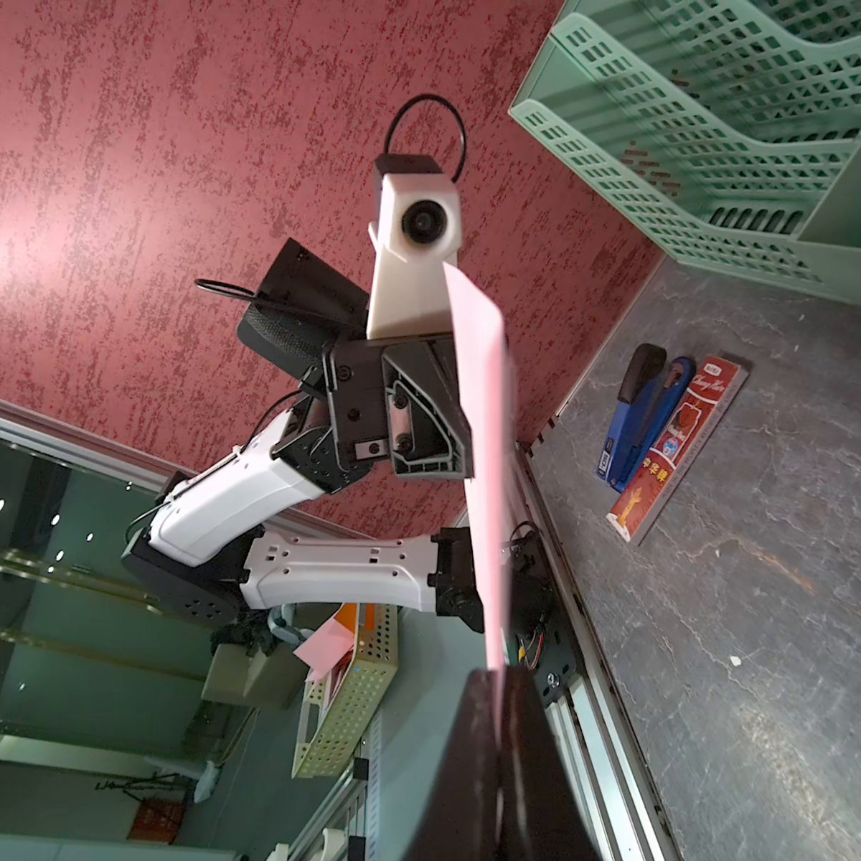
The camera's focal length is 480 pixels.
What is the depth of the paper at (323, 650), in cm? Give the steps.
True span ~ 9.4 cm
Opposite edges: (308, 664), (347, 628)
Span in the image = sqrt((347 - 308)**2 + (664 - 628)**2) = 53 px
Distance = focal length * true span / span in the image = 480 * 9.4 / 53 = 85.1 cm
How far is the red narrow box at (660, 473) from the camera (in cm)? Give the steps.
True span ~ 19.3 cm
Opposite edges: (622, 535), (730, 361)
Span in the image = sqrt((730 - 622)**2 + (535 - 361)**2) = 205 px
Distance = focal length * true span / span in the image = 480 * 19.3 / 205 = 45.2 cm
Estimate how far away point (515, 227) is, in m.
0.689
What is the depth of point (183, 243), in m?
0.626
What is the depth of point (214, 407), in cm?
73.2
